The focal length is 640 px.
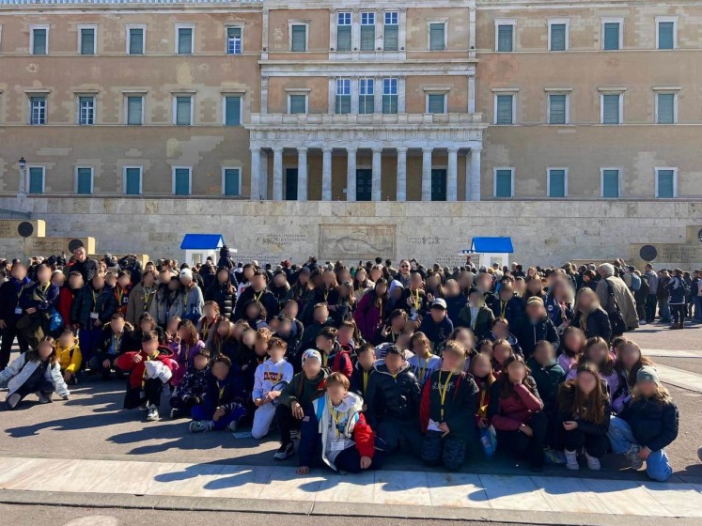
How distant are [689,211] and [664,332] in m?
11.9

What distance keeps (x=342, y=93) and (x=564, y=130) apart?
14102 millimetres

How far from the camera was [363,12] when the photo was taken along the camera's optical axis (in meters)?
40.5

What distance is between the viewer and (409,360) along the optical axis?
7.52m

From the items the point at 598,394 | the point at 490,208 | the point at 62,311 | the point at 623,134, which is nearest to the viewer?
the point at 598,394

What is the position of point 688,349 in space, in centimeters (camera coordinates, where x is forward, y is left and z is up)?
(1335, -707, -182)

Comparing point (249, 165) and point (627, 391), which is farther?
point (249, 165)

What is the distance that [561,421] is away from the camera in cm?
633

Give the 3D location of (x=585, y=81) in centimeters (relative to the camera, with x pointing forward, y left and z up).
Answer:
(3980, -1462, 1136)

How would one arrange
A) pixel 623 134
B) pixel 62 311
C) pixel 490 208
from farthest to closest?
pixel 623 134 → pixel 490 208 → pixel 62 311

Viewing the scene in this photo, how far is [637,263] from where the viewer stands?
80.3 feet

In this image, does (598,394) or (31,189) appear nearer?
(598,394)

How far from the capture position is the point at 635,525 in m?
5.04

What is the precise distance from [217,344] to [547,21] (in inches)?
1505

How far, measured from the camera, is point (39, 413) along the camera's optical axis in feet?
26.7

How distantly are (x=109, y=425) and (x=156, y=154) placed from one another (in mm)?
36227

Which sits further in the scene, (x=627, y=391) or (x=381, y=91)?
(x=381, y=91)

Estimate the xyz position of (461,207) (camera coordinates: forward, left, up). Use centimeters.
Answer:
(2659, -463, 233)

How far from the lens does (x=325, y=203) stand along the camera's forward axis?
26469 millimetres

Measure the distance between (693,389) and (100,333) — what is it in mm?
9194

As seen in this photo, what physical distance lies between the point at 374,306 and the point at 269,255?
668 inches

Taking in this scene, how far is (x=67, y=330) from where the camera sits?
9644 mm

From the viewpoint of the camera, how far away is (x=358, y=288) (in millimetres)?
12125
